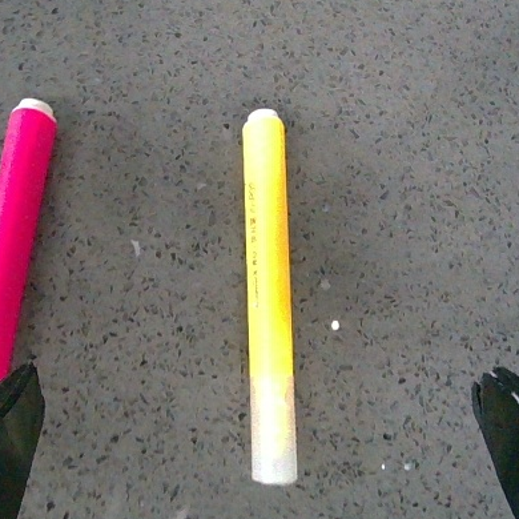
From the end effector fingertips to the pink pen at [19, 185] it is 116 mm.
